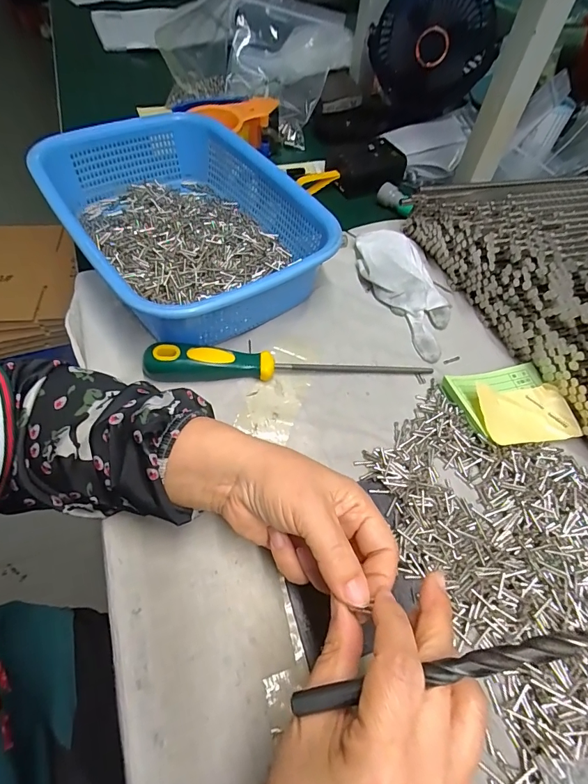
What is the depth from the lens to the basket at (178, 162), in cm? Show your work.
Opposite edges: (101, 124), (276, 317)
True size across the line of sight ≈ 26.4 cm
Apparent size = √((276 − 101)² + (317 − 124)²) = 261 px
Focal length ≈ 400 px
Distance = focal length × true size ÷ apparent size = 400 × 26.4 ÷ 261 = 40.5 cm
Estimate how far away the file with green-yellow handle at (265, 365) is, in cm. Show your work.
Opposite edges: (143, 369), (432, 369)
True size across the line of sight ≈ 25.0 cm
Apparent size = 432 − 143 = 289 px
Distance = focal length × true size ÷ apparent size = 400 × 25.0 ÷ 289 = 34.6 cm
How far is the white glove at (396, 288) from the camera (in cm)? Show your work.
Opposite edges: (355, 239), (440, 357)
True size across the line of sight ≈ 15.2 cm
Apparent size = √((440 − 355)² + (357 − 239)²) = 145 px
Distance = focal length × true size ÷ apparent size = 400 × 15.2 ÷ 145 = 41.9 cm
